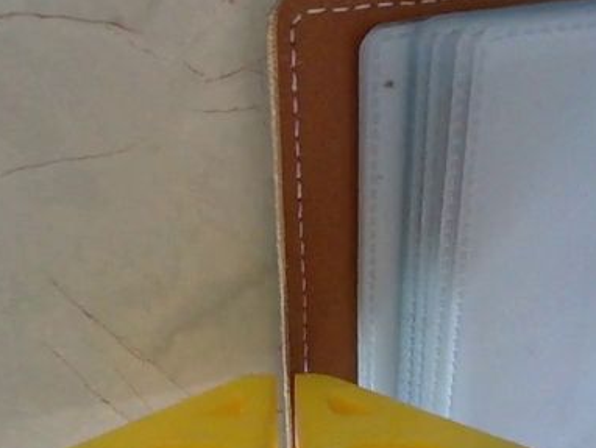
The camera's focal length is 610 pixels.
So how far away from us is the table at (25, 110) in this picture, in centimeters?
Depth: 7.6 cm.
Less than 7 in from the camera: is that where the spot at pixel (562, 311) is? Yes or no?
yes
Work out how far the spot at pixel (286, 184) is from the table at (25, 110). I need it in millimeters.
Roughly 35 mm.
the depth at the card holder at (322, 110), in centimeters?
I'd say 8.2 cm.
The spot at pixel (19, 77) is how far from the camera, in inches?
It's 2.9 in away.
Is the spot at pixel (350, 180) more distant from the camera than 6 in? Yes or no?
no
